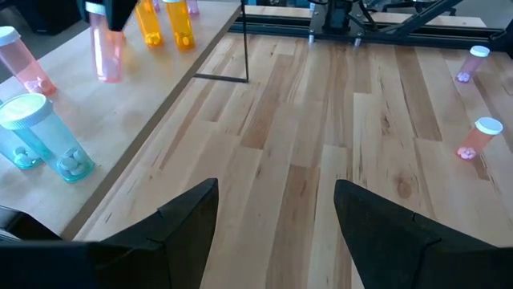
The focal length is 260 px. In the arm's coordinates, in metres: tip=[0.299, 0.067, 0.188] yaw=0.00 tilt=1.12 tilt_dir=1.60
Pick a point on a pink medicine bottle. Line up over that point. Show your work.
Pink medicine bottle: at (489, 128)
Where the gripper would land: below the image
Offset right in the image: about 0.276 m
Offset up in the image: about 0.182 m
Image right, in the arm's axes = (cos(yaw), sin(yaw)) = (cos(0.00), sin(0.00)) = (1.000, 0.000)
Image up, in the arm's axes = (-sin(yaw), cos(yaw)) = (0.000, 1.000)
Move = offset right * image right + offset up * image up = 0.276 * (1.000, 0.000) + 0.182 * (0.000, 1.000) = (0.276, 0.182) m
New position = tip + move = (0.299, 0.067) + (0.276, 0.182) = (0.575, 0.249) m
Distance to move = sqrt(0.276^2 + 0.182^2) = 0.331 m
Lined up before moving (within 0.02 m)? 0.331 >= 0.02, so no
